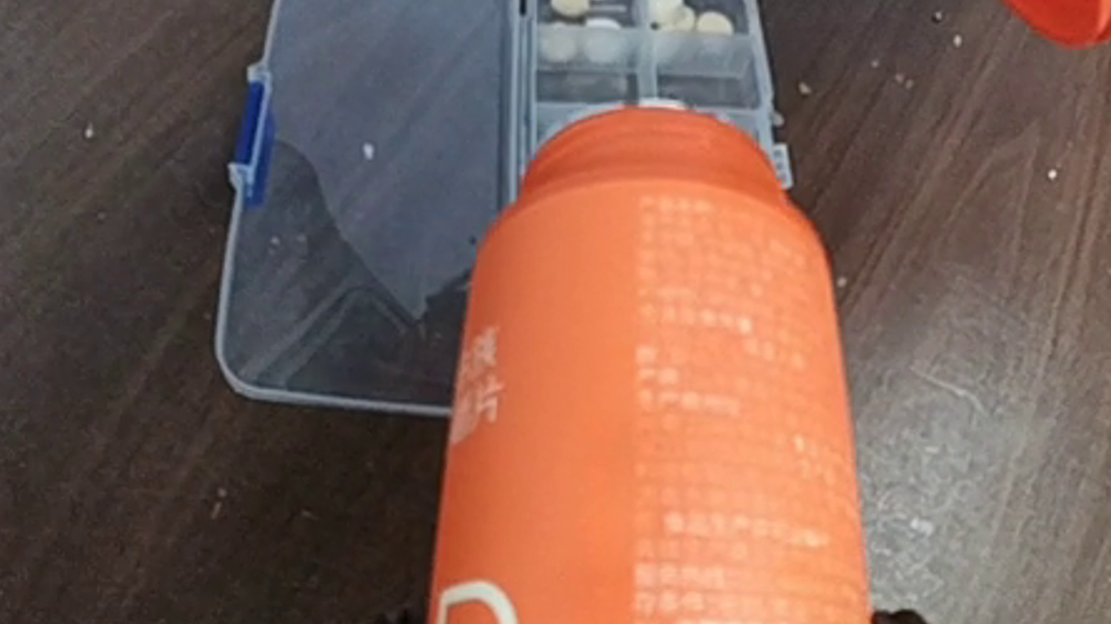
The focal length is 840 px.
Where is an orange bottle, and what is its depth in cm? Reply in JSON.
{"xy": [652, 605], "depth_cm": 7.1}
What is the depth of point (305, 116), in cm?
21.6
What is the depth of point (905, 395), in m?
0.209
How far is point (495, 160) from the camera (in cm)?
21.8
